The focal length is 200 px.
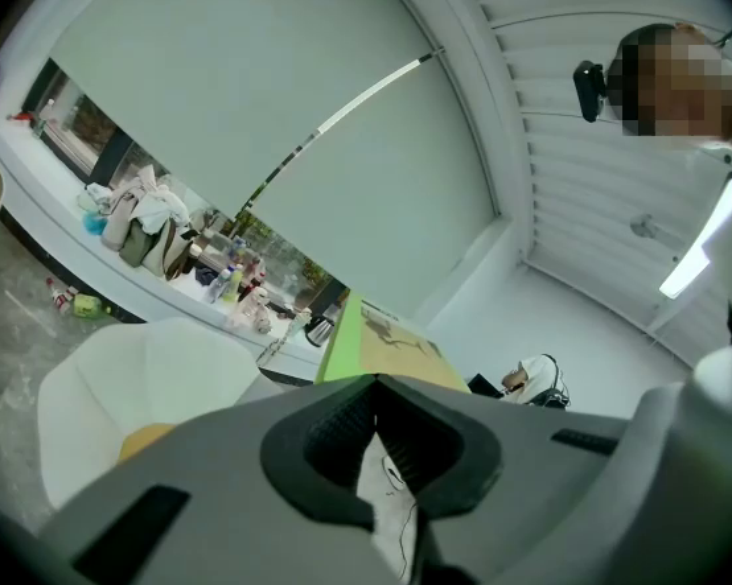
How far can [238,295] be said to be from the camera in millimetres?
1125

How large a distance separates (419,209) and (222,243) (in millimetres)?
1517

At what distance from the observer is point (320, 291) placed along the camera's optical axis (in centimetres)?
147.2

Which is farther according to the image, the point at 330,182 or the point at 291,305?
the point at 291,305

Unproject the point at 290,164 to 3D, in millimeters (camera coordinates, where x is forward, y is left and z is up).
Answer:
(894, 406, 665)

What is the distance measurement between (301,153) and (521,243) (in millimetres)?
2631

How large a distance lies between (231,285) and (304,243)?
1.584 feet

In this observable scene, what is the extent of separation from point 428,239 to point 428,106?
1.03m

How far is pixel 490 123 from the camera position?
1110 millimetres

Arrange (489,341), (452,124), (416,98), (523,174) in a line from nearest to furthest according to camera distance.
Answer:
(416,98) → (452,124) → (523,174) → (489,341)

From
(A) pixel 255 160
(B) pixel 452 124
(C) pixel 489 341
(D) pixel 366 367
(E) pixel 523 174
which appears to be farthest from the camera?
(C) pixel 489 341

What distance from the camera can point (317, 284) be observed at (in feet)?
5.47

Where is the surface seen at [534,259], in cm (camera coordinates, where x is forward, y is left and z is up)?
(222.6, -233.6, 42.9)

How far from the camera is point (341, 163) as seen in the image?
1005 mm

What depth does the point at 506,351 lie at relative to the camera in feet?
7.07

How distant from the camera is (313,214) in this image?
1091 mm

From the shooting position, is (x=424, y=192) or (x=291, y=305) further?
(x=291, y=305)

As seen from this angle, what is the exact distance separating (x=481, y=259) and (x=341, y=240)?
4.838ft

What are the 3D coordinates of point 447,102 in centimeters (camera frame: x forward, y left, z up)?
(102.5, -58.5, 138.9)

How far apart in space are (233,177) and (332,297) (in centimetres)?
101.8

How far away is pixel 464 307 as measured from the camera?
2.10 metres

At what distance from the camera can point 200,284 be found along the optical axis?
0.92m

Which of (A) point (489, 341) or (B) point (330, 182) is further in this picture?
(A) point (489, 341)
